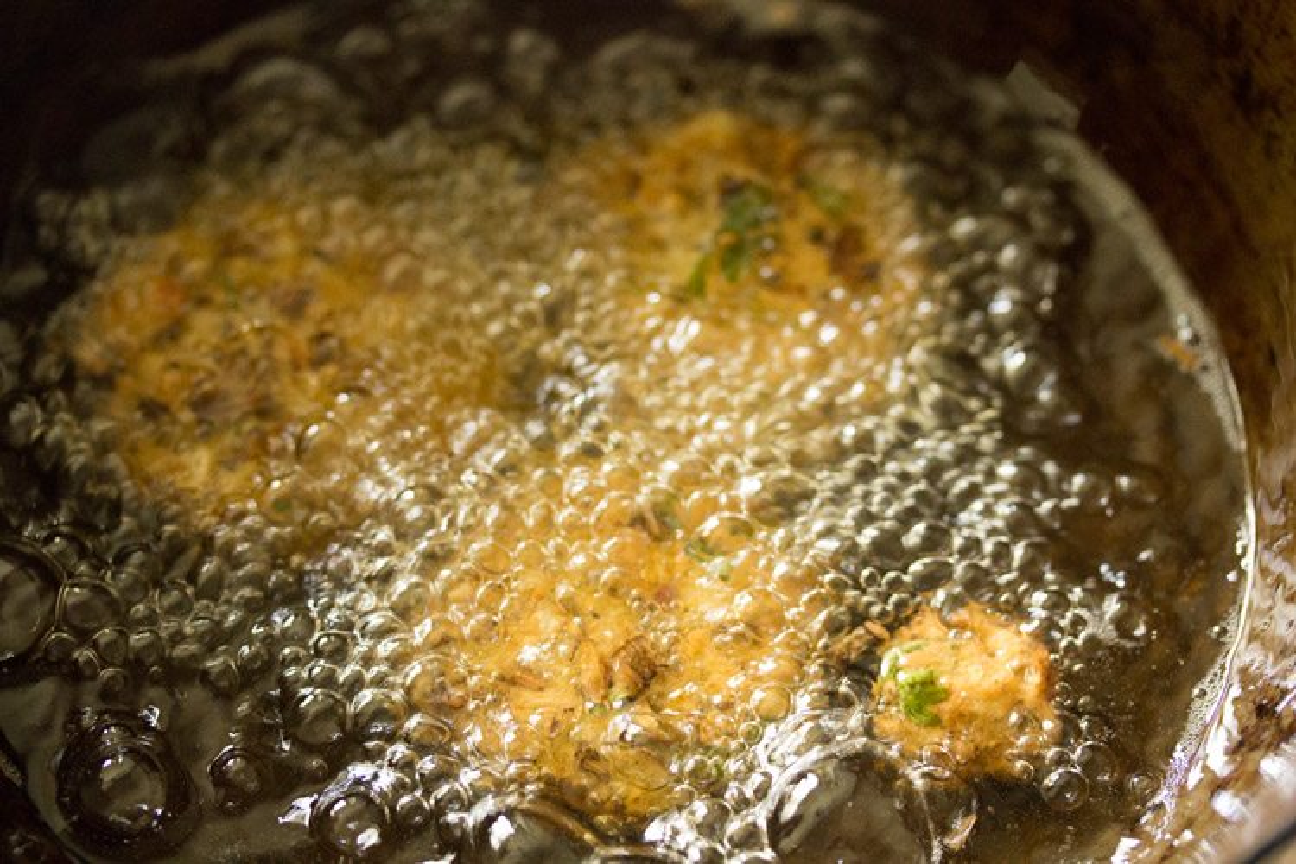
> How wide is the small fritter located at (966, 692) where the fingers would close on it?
approximately 26 millimeters
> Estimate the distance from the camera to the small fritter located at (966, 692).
approximately 274 millimeters
